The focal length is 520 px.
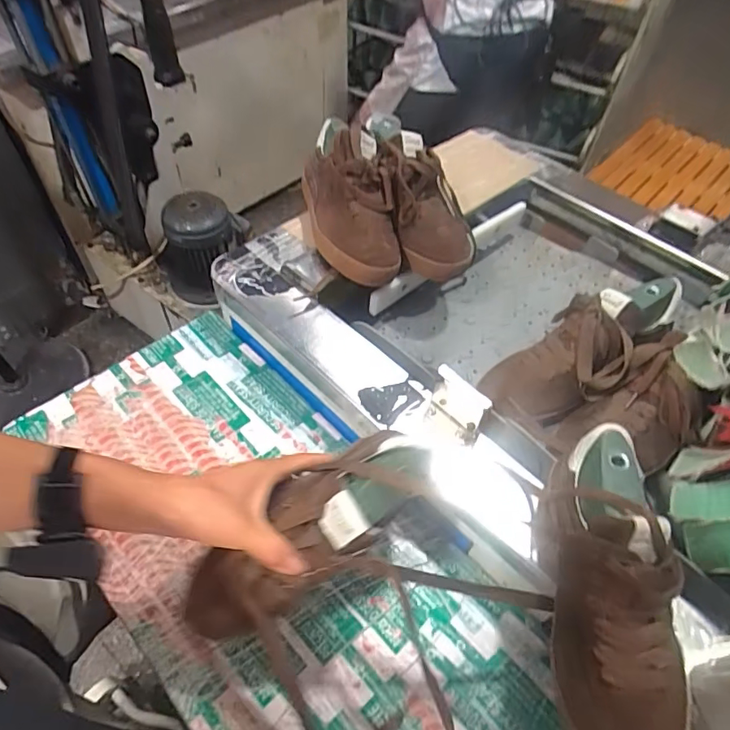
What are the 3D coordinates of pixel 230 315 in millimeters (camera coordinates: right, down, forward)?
(-190, -65, 725)

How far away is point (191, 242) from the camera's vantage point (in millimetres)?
1282

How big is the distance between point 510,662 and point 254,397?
0.42m

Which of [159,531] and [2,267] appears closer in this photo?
[159,531]

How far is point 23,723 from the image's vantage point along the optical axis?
35.2cm

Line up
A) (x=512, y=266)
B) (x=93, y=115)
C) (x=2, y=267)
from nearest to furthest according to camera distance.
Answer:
(x=512, y=266)
(x=93, y=115)
(x=2, y=267)

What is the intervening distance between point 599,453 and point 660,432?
0.16m

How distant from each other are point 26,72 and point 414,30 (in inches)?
33.19

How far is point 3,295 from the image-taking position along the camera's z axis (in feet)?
5.03

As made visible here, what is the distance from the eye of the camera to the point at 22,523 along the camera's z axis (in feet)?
1.23

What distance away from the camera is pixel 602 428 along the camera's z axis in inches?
17.58

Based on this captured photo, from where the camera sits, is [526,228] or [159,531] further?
[526,228]

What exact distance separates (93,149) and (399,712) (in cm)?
126.5

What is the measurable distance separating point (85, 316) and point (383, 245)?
1431 millimetres

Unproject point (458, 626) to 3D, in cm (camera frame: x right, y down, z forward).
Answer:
(9.3, 26.5, 49.7)

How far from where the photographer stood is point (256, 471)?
1.482 ft

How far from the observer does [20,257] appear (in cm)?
153.7

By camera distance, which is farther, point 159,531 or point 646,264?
point 646,264

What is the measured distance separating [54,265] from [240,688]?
1579mm

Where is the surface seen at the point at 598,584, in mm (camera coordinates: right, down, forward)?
(172, 163, 374)

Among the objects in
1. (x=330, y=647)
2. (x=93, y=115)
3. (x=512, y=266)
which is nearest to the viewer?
(x=330, y=647)

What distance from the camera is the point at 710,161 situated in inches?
46.40

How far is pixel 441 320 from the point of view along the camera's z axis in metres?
0.76
